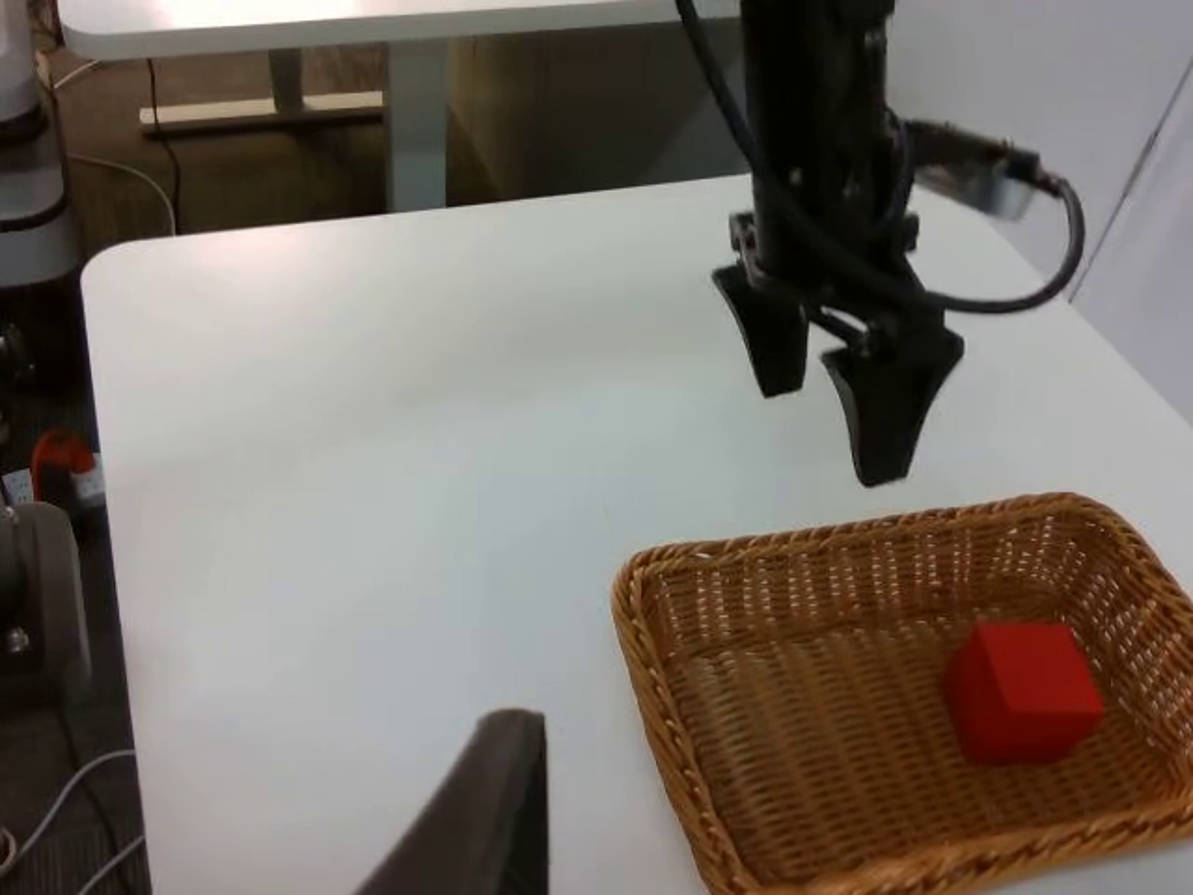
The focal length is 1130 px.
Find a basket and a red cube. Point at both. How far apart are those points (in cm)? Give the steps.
Basket: at (789, 653), depth ≈ 60.1 cm
Red cube: at (1020, 690), depth ≈ 53.5 cm
Difference across the image ≈ 9.6 cm
Depth difference = 60.1 - 53.5 = 6.6 cm
Distance = √(difference across the image² + depth difference²) = √(9.6² + 6.6²) = 11.6 cm
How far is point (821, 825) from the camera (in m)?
0.54
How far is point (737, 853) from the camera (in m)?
0.52
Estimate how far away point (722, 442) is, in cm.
72.0
